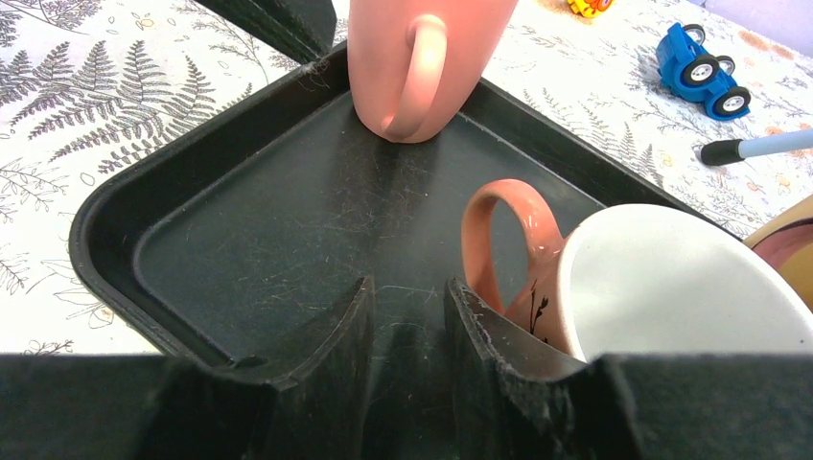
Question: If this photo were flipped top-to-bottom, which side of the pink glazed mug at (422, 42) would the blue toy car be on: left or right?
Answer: Right

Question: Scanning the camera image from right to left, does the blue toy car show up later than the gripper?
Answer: No

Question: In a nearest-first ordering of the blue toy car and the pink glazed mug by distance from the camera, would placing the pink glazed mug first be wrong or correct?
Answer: Correct

